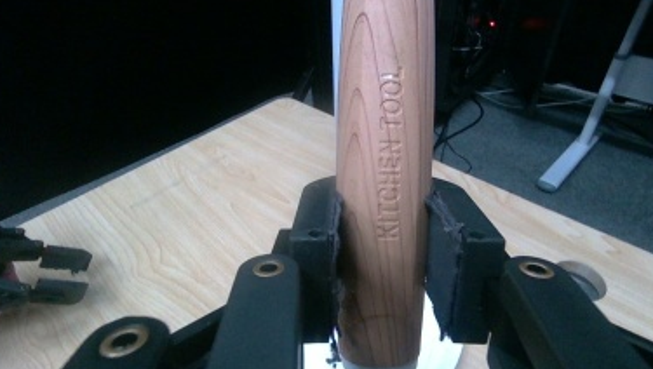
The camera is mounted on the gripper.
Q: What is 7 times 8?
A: 7 times 8 is 56.
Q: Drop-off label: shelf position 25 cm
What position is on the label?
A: The label gives a shelf position of 25 cm.
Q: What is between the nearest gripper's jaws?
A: A wooden handle
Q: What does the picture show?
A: A black gripper is holding a wooden handle with "KITCHEN TOOL" on it above a light wood table.
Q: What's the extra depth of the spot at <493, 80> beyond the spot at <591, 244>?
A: 147.4 cm
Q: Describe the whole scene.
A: A black gripper holds a brown wooden handle marked "KITCHEN TOOL" upright over a light wood table. Part of another black gripper shows at the left edge, and something white and rounded is below the handle. Behind the table are a dark area, a grey floor, cables and a white metal leg.
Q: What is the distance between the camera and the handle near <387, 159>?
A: 8.8 cm
